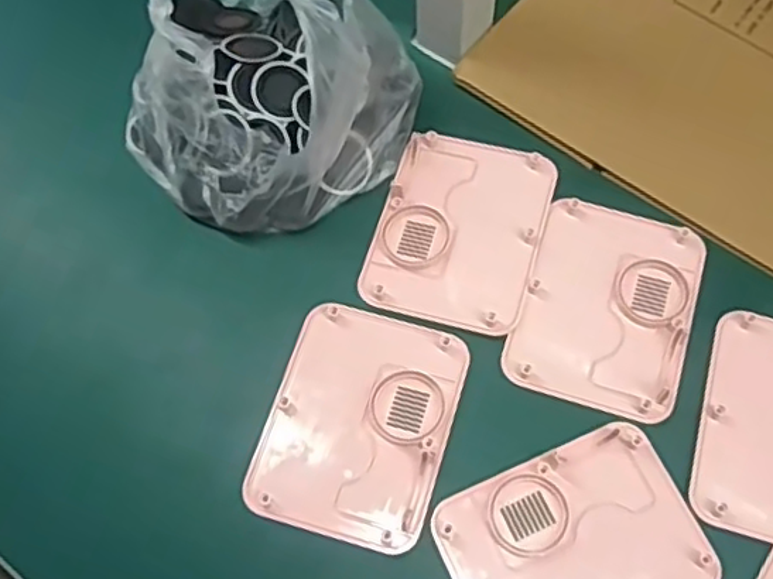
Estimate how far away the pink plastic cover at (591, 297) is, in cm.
45.6
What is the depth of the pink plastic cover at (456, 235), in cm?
47.8
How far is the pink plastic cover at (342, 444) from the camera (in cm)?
43.2
